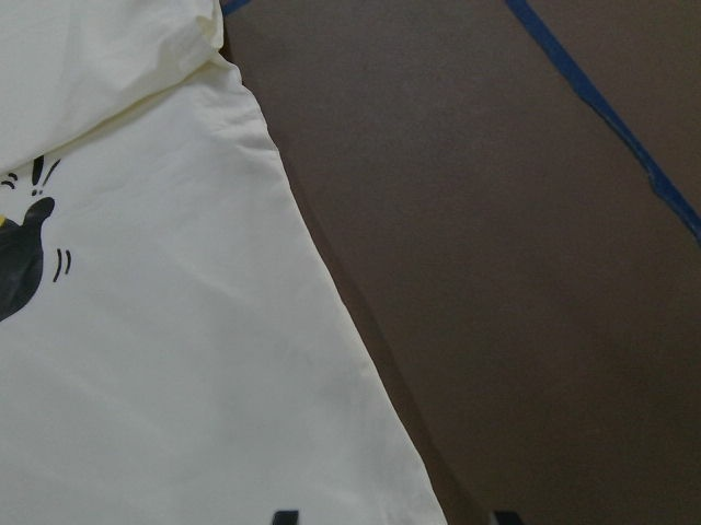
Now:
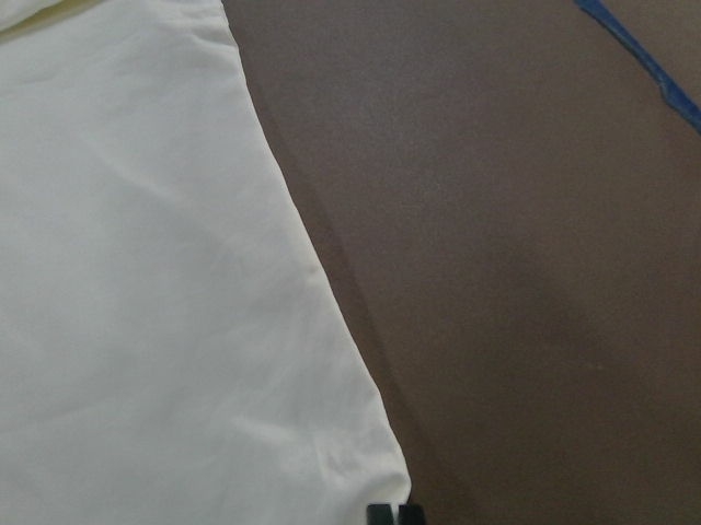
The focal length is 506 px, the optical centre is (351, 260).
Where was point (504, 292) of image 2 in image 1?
[518, 375]
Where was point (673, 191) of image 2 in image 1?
[658, 279]
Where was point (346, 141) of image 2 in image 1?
[379, 240]
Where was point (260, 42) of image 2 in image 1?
[296, 143]
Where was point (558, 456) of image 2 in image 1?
[564, 509]
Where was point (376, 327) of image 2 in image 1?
[417, 407]
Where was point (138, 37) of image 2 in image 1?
[191, 145]
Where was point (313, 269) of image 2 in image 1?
[365, 364]
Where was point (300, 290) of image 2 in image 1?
[355, 380]
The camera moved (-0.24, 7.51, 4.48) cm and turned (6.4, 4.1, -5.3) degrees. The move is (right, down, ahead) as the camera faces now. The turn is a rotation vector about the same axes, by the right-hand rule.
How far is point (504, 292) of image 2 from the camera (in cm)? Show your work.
In image 1: (518, 375)
Lens distortion: small
Without the rotation = (518, 375) rotated by (-6.4, -4.1, 5.3) degrees = (470, 447)
Shift in y = 447 - 292 = 155 px
Pixels from centre = 447 - 260 = 187 px
Depth = (focal length · move down - pixels from centre · move ahead) / shift = (506 · 7.51 - 187 · 4.48) / 155 = (3800.06 - 837.76) / 155 = 2962.3 / 155 = 19.1 cm
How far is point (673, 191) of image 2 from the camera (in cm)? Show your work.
In image 1: (658, 279)
Lens distortion: small
Without the rotation = (658, 279) rotated by (-6.4, -4.1, 5.3) degrees = (609, 360)
Shift in y = 360 - 191 = 169 px
Pixels from centre = 360 - 260 = 100 px
Depth = (focal length · move down - pixels from centre · move ahead) / shift = (506 · 7.51 - 100 · 4.48) / 169 = (3800.06 - 448) / 169 = 3352.06 / 169 = 19.8 cm
